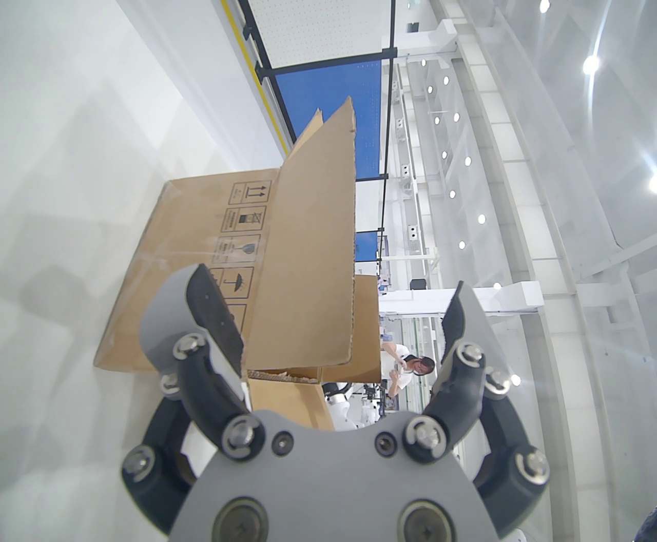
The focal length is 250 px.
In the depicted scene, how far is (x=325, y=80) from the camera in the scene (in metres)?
2.03

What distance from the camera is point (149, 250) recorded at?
0.879 feet

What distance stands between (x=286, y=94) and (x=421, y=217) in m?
5.26

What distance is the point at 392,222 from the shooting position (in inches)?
262.07

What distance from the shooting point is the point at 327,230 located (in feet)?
0.61

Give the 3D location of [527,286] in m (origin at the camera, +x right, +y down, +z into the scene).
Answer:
(3.145, 0.256, 3.905)

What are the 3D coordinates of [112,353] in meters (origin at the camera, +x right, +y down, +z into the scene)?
(-0.211, 0.078, 0.221)

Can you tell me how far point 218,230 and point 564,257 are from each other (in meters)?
5.32

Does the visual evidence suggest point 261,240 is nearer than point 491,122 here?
Yes

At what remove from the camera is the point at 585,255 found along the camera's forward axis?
11.555ft

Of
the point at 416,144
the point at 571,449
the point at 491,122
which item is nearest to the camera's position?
the point at 571,449

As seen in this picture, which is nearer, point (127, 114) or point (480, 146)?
point (127, 114)

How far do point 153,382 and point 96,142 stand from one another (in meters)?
0.27

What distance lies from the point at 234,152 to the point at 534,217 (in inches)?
192.15

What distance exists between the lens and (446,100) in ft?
20.89

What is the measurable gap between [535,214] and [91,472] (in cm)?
558.7

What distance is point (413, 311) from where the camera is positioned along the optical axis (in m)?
5.82

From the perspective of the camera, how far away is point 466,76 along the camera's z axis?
5.54 meters

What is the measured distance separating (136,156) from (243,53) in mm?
2141

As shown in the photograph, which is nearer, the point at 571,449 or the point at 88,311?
the point at 88,311

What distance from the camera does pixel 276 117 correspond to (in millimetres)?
2377

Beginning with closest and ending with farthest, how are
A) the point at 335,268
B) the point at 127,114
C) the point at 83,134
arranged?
the point at 335,268 < the point at 83,134 < the point at 127,114

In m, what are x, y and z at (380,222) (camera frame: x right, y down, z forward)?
(0.757, -0.804, 4.063)
